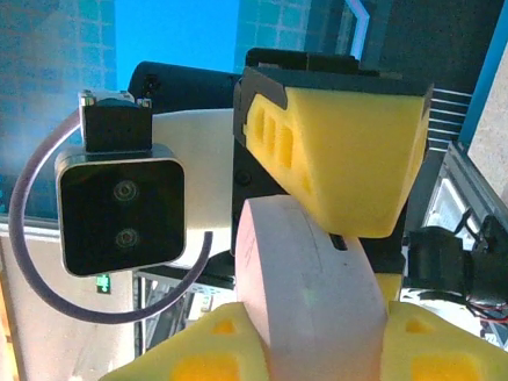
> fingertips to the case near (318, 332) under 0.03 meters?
Yep
